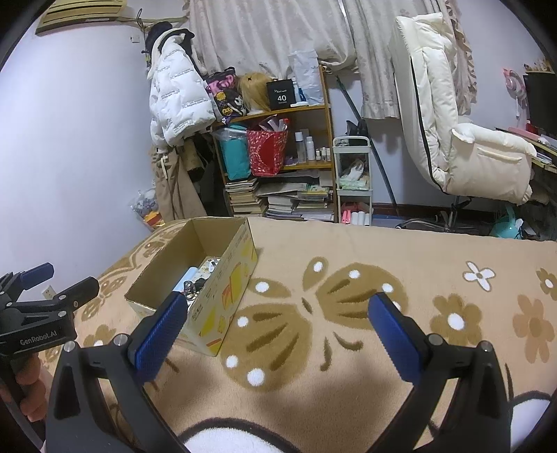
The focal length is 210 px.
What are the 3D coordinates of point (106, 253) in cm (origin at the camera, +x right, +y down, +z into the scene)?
(-109.4, 14.1, 104.8)

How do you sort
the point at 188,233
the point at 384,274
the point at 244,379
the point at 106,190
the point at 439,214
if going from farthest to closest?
the point at 439,214 → the point at 106,190 → the point at 188,233 → the point at 384,274 → the point at 244,379

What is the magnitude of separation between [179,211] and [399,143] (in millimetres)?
1460

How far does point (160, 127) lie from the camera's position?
931mm

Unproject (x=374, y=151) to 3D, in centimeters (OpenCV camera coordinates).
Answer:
(59.7, -49.3, 116.3)

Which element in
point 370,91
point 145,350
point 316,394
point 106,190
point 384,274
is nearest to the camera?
point 145,350

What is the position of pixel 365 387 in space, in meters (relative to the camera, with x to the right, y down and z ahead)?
(0.112, 0.198, 0.203)

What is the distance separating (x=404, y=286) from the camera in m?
0.328

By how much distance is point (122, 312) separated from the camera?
360 mm

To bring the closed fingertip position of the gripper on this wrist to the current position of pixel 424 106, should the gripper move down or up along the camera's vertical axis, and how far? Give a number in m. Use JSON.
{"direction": "up", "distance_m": 0.449}

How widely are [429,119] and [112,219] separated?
169.6 cm

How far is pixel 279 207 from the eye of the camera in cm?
129.8

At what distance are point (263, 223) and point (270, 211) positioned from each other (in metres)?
0.704

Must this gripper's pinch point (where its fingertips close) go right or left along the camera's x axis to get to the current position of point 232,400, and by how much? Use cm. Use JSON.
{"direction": "left", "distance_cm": 6.0}

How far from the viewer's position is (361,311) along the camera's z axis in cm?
31.3

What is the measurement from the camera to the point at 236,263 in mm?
361

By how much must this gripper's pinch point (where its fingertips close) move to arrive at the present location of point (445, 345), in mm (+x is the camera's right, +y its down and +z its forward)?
(64, 8, -74)

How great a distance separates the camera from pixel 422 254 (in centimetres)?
39.1

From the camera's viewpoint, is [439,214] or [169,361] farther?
[439,214]

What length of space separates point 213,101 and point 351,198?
0.984 meters

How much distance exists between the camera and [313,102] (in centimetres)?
93.4

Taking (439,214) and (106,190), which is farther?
(439,214)

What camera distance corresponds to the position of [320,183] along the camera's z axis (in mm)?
1207

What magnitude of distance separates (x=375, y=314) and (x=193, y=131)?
1.140 m

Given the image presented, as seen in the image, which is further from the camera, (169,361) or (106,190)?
(106,190)

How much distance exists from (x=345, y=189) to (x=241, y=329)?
93.0 centimetres

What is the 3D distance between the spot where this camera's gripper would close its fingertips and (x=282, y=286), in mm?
272
